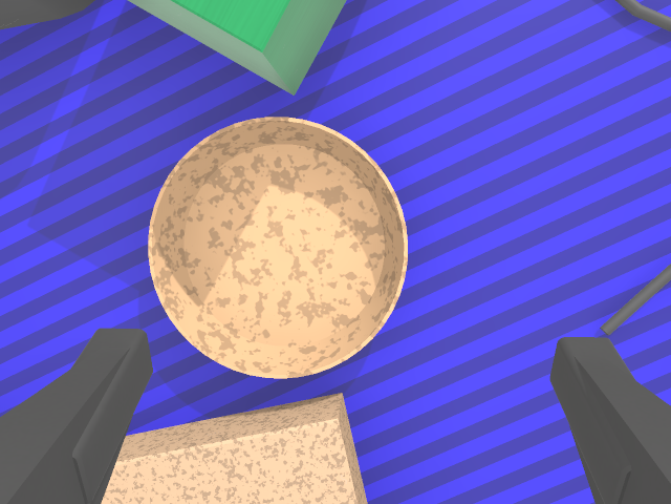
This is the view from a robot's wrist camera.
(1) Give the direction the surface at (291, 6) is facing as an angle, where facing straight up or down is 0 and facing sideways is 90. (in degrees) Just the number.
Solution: 89
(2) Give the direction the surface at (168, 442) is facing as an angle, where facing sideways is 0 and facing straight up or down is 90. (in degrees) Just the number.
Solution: 0
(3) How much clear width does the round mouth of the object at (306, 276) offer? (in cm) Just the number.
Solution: 8
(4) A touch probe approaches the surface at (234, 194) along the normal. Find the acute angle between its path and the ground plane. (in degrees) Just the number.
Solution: 90
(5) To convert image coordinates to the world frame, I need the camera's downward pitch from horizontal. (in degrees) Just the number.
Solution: 84
